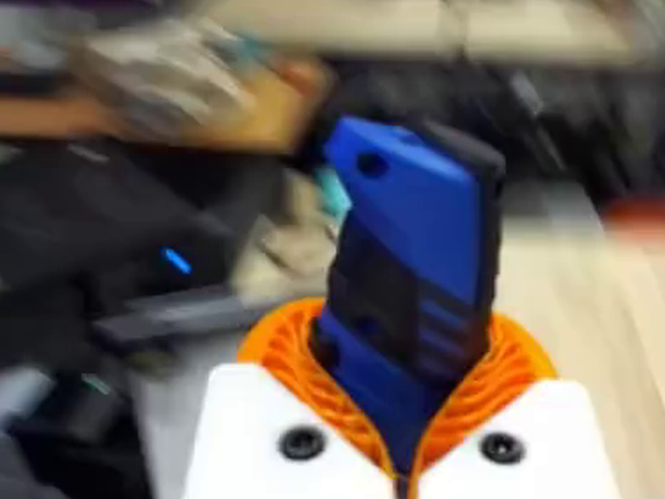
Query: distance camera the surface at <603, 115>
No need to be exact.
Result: Estimated at 7 feet.
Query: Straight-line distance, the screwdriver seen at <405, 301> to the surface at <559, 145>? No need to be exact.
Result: I'd say 7 feet.
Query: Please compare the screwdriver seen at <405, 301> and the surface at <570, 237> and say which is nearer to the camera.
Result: The screwdriver seen at <405, 301>.
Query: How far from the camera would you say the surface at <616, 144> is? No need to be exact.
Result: I'd say 7 feet.
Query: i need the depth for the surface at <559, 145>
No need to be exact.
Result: About 7 feet from the camera.
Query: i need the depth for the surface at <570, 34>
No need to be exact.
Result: The surface at <570, 34> sits about 6 feet away.
